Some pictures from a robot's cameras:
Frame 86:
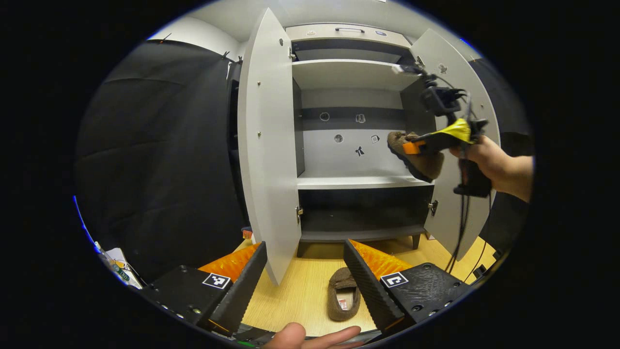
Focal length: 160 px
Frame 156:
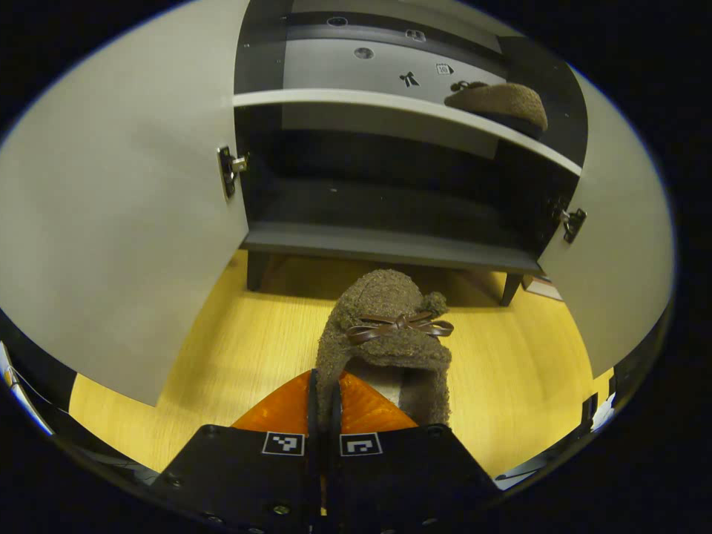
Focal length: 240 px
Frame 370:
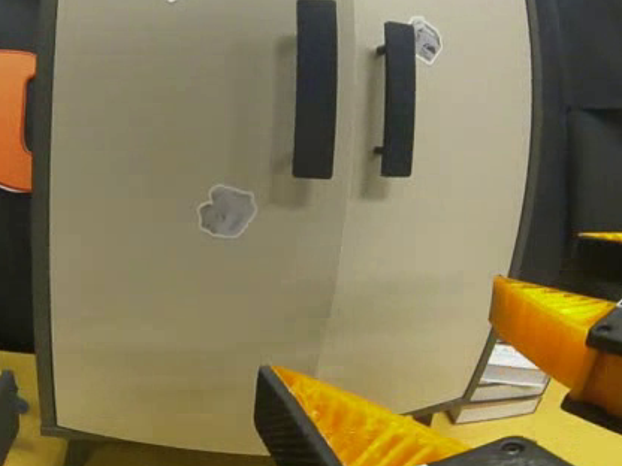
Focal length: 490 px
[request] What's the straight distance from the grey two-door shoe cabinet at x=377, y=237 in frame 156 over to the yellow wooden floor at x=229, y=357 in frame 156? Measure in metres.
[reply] 0.256 meters.
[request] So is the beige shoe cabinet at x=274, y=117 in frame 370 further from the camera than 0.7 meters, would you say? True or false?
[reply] False.
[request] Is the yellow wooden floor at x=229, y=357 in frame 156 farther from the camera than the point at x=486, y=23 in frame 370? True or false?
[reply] False.
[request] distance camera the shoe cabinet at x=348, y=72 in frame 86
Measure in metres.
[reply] 0.444 meters.
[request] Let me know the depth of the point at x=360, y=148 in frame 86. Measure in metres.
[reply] 0.680 meters.
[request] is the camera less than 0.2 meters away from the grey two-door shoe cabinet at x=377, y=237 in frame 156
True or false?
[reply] False.
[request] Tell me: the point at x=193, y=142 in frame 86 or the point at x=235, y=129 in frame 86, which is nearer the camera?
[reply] The point at x=193, y=142 in frame 86.
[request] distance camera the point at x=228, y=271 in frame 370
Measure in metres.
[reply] 0.378 meters.
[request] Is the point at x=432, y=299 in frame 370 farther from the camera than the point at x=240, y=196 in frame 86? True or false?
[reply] False.
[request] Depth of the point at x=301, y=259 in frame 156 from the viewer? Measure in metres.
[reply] 0.406 meters.
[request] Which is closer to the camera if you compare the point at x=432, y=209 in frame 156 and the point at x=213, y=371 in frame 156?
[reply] The point at x=213, y=371 in frame 156.
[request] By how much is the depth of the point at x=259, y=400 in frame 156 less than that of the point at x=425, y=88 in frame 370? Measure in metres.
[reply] 0.171 meters.
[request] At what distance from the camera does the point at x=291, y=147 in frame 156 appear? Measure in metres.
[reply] 0.410 meters.
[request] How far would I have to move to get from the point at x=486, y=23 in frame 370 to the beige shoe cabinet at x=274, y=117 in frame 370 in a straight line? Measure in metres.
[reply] 0.243 meters.
